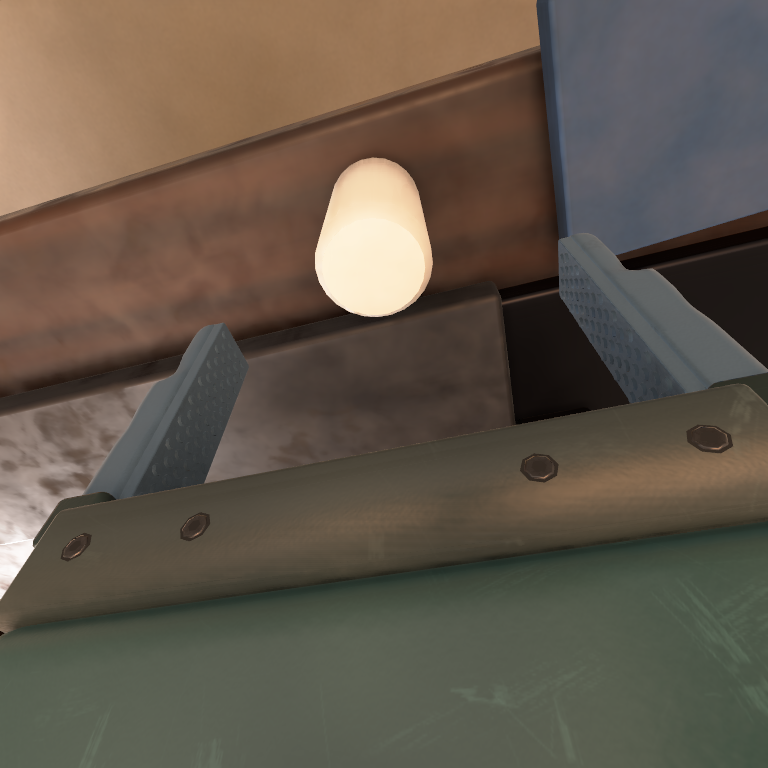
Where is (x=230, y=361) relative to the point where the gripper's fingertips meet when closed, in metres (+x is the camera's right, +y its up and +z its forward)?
(-0.054, -0.018, 0.001)

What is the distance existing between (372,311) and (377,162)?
0.319 ft

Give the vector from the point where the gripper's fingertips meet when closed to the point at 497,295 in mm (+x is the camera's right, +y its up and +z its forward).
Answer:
(73, 33, 143)

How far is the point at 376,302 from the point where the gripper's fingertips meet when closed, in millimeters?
70

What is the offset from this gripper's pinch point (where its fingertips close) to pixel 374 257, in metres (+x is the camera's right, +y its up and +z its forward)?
(-0.006, 0.032, 0.054)

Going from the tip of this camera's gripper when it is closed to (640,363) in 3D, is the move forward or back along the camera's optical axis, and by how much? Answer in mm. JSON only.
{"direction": "back", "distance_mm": 55}

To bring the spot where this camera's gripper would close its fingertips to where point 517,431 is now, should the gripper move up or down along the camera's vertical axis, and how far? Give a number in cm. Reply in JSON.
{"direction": "down", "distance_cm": 3.2}

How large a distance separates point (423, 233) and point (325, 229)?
0.044m

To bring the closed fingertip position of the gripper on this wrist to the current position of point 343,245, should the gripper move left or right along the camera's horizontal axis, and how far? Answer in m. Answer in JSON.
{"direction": "left", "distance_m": 0.020}

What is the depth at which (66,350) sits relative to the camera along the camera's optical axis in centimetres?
35.0

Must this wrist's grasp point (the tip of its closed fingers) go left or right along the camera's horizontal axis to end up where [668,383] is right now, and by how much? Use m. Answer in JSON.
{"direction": "right", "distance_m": 0.052}

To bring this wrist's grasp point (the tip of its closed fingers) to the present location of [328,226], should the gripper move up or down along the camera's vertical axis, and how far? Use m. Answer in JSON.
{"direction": "up", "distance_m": 0.045}

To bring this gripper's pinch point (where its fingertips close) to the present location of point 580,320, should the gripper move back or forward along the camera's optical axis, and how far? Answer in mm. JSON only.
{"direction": "back", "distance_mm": 22}

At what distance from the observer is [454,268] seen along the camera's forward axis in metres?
0.309

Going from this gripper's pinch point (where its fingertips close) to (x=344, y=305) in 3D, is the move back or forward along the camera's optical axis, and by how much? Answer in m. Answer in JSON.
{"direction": "forward", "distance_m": 0.069}

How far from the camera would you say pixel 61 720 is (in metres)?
0.049

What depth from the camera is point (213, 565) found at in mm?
61

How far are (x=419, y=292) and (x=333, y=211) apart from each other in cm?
5.6

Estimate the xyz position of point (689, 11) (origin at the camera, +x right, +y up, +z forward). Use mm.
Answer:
(141, 172, 205)

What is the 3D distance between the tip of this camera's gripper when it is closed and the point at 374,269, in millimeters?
64
